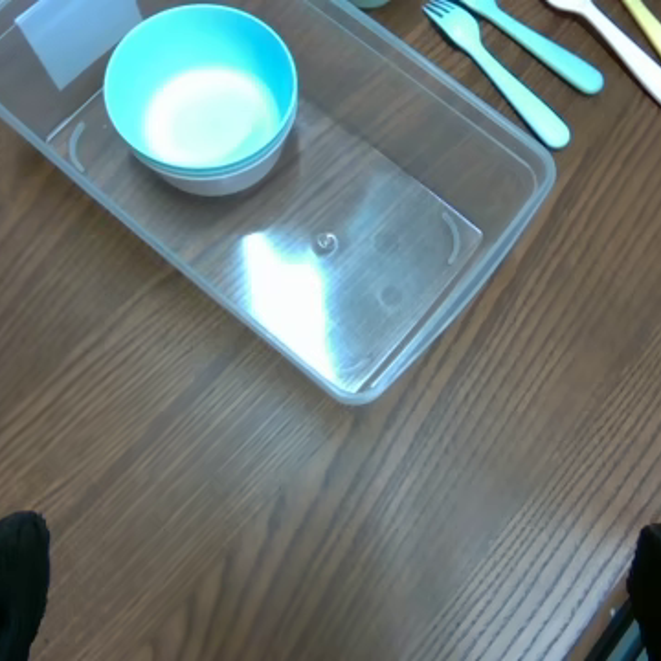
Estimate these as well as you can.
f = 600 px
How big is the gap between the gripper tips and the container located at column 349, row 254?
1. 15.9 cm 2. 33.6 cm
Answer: 2. 33.6 cm
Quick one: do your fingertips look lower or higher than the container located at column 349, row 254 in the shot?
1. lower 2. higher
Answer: 1. lower
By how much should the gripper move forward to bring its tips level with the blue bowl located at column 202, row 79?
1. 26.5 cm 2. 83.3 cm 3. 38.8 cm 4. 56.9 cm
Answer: 3. 38.8 cm
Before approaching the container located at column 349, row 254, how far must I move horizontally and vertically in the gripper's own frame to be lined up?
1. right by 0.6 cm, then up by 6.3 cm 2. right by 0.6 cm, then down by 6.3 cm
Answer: 2. right by 0.6 cm, then down by 6.3 cm
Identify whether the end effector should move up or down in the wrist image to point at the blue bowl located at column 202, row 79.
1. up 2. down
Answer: 1. up
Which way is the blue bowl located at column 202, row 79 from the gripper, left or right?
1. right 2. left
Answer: 2. left
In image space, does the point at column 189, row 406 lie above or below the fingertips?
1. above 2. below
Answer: 1. above
